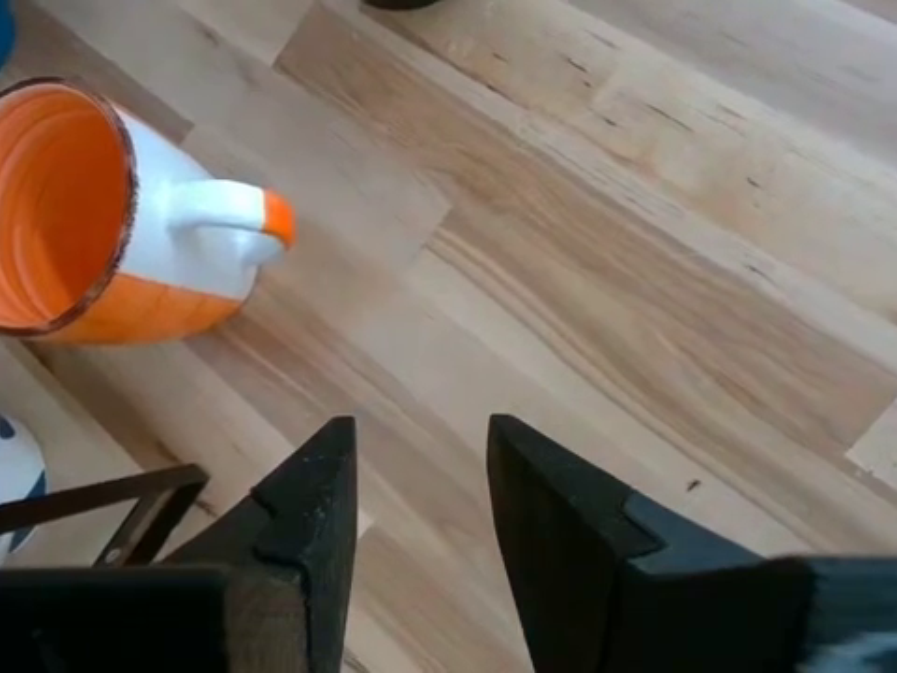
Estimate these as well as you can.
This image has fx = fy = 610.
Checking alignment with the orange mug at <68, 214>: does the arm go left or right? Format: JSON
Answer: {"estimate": "left"}
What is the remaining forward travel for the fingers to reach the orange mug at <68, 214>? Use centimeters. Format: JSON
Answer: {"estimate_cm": 15.4}
